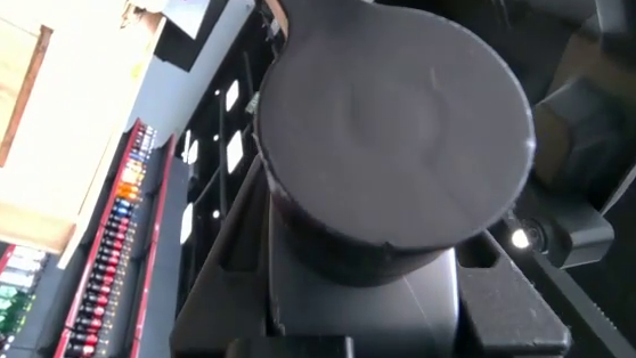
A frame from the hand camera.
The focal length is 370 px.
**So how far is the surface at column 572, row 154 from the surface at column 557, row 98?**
Just about 2.9 cm.

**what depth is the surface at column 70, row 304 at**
221.0 cm or so.

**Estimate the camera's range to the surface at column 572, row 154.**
Close to 18.2 cm.

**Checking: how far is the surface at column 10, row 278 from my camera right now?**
Approximately 205.4 cm.

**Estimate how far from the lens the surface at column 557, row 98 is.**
Somewhere near 18.8 cm.

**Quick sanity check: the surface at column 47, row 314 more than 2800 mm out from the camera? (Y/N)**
N.

